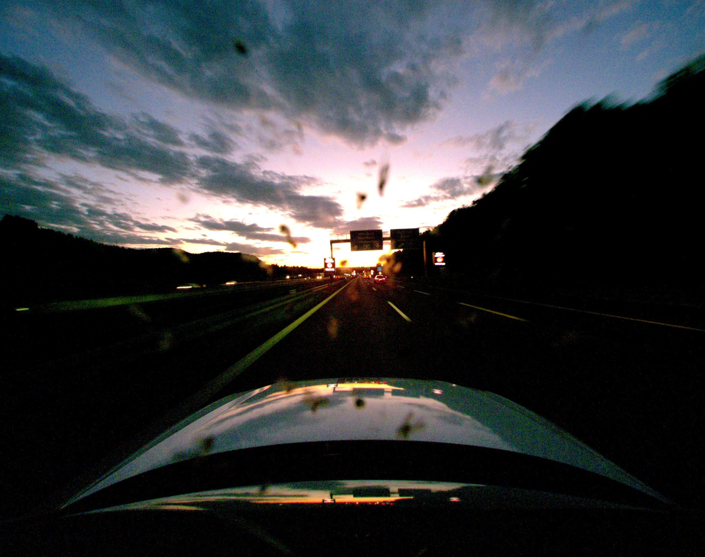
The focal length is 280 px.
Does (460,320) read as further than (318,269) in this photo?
No

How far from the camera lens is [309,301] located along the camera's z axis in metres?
14.8

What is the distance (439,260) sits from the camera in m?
42.6

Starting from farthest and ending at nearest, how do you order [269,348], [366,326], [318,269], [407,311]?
1. [318,269]
2. [407,311]
3. [366,326]
4. [269,348]

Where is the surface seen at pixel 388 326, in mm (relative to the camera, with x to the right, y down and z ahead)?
(1069, 1404, 8184)

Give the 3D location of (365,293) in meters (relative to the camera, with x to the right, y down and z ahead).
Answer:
(1.10, 1.24, 23.14)

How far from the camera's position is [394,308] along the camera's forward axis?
12.3m

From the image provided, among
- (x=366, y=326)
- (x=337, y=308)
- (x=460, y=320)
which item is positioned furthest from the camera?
(x=337, y=308)

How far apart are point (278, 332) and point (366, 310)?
5198mm

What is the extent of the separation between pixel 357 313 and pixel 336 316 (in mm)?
1078

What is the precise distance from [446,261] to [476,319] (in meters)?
34.9

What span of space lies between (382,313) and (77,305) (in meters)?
21.0

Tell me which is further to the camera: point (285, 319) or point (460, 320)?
point (285, 319)

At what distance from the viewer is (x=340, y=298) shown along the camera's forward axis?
1847 centimetres

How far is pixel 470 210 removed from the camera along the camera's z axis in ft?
137

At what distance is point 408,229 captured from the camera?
46.3 metres

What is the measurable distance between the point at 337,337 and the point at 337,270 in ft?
119

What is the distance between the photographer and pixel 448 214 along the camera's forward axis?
52.3 m

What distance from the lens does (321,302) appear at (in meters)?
16.2

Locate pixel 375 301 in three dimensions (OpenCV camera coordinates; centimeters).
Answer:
(137, 131, 1608)

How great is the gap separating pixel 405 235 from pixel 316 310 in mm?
36609

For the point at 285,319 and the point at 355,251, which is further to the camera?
the point at 355,251

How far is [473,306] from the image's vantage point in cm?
1255
